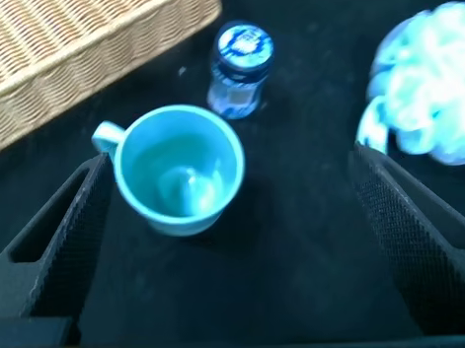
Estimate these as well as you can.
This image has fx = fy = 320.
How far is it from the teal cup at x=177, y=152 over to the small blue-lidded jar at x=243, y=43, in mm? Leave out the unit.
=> 101
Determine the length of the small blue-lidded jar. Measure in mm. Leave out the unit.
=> 86
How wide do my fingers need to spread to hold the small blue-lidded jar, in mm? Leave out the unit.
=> 46
